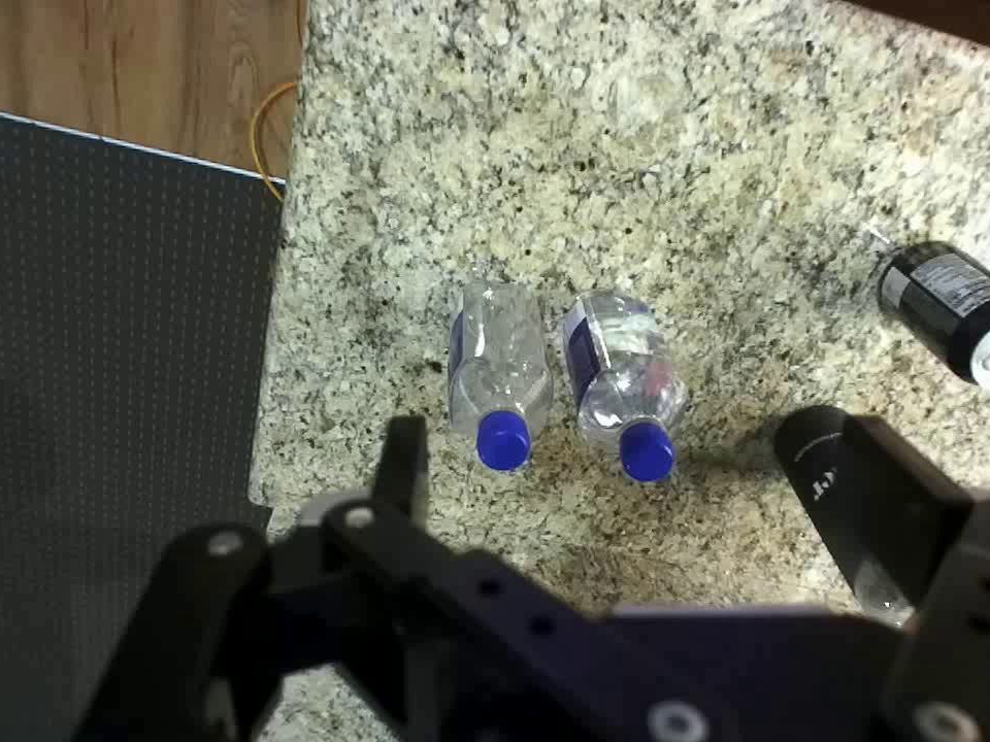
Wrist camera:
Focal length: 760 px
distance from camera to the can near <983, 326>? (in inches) roughly 18.4 in
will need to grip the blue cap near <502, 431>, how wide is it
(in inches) roughly 1.2 in
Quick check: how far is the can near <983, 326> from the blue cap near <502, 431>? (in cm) roughly 30.5 cm
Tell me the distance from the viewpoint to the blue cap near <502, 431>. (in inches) roughly 16.8 in
